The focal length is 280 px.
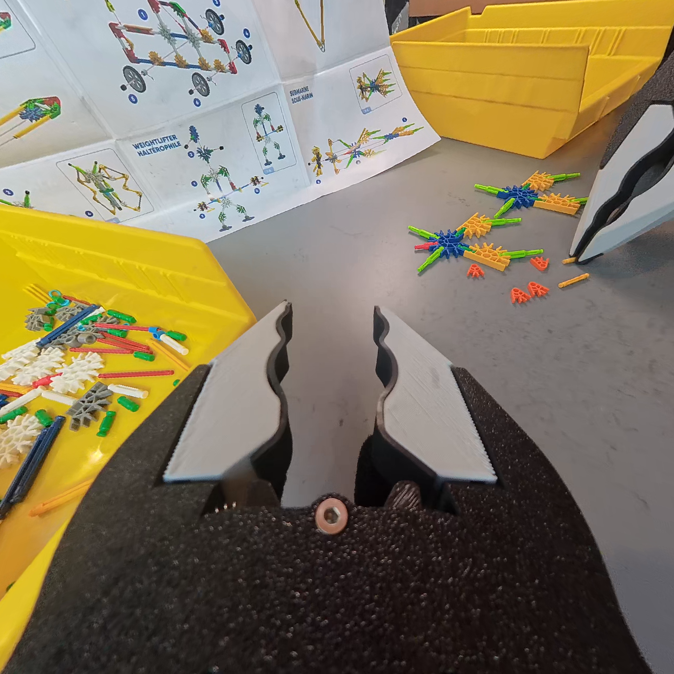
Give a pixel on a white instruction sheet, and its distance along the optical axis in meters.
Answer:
(226, 109), 0.308 meters

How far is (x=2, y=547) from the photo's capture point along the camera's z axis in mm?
166

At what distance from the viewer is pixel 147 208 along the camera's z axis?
13.30 inches

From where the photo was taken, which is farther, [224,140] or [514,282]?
[224,140]

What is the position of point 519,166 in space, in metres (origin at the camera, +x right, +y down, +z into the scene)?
(0.222, -0.208, 0.345)

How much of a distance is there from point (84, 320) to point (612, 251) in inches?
18.94

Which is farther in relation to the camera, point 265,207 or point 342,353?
point 265,207

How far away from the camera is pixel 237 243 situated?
13.06 inches

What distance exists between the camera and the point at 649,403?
16.6 centimetres

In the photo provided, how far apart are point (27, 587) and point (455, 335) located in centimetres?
25.5

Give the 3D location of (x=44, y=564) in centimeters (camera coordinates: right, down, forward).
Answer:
(-11.8, 9.2, 11.4)

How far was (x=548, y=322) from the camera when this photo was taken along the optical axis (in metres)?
0.209

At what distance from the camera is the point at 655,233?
24.6 centimetres

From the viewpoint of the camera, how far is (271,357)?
0.098 m

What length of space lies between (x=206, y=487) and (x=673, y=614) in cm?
19.4

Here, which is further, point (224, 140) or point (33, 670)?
point (224, 140)

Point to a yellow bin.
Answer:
[120, 262]

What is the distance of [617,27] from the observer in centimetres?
36.3

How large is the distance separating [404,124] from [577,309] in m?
0.343
